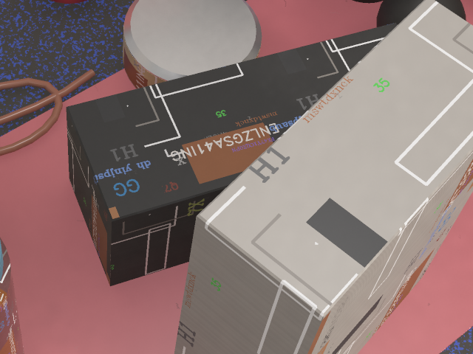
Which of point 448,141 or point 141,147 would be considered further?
point 141,147

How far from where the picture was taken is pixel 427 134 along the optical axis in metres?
0.41

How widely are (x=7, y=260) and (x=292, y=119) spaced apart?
18.5cm

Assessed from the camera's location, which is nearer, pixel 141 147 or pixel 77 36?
pixel 141 147

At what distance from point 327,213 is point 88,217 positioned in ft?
0.73

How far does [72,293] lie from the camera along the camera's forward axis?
56.2cm

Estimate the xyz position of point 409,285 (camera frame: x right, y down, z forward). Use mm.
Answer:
(93, 59, 556)

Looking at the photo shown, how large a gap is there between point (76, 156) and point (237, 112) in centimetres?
9.0

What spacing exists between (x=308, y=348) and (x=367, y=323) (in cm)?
12.4

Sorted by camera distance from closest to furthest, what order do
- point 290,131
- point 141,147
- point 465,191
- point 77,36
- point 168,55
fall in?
point 290,131 < point 465,191 < point 141,147 < point 168,55 < point 77,36

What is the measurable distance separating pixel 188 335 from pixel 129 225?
0.08 metres

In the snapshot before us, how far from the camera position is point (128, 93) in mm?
548

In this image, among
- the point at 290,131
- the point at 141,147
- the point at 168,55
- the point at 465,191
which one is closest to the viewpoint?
the point at 290,131

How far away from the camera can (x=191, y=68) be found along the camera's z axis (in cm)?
61.1

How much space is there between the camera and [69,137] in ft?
1.82

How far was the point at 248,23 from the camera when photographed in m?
0.63

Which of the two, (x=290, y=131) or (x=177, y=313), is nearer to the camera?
(x=290, y=131)

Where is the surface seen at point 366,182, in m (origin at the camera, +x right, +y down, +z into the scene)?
(0.049, 0.002, 0.390)

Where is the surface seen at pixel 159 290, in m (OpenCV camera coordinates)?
(-0.043, 0.063, 0.570)

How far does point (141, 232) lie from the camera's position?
1.733ft

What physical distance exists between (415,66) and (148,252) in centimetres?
19.5

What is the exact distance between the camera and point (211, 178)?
20.68 inches

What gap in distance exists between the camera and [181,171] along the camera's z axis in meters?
0.53
